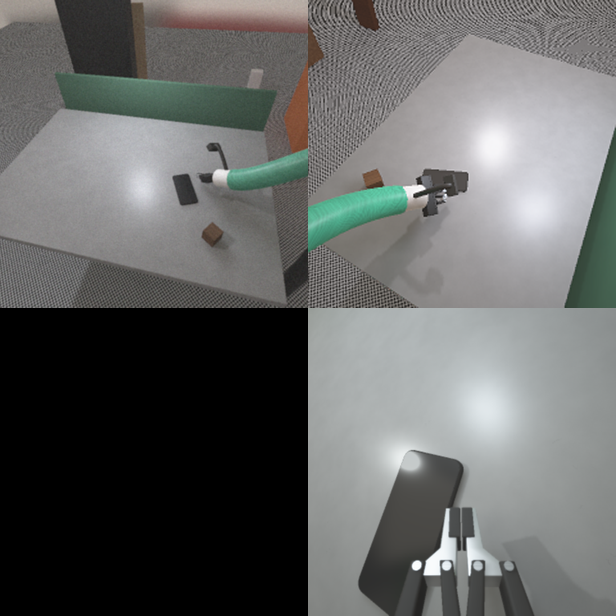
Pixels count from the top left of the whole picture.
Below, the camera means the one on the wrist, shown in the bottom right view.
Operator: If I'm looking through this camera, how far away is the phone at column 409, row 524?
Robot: approximately 6.9 inches
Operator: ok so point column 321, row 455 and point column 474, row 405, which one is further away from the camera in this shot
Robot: point column 321, row 455
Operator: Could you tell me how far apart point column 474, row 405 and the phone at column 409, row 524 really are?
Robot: approximately 5.5 inches
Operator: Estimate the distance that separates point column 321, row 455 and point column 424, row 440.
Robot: approximately 7.4 inches
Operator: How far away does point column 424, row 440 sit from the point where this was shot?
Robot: approximately 8.2 inches
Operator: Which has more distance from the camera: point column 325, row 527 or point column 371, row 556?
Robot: point column 325, row 527
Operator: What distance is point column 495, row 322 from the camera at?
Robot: approximately 8.6 inches
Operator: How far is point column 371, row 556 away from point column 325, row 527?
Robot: approximately 3.8 inches
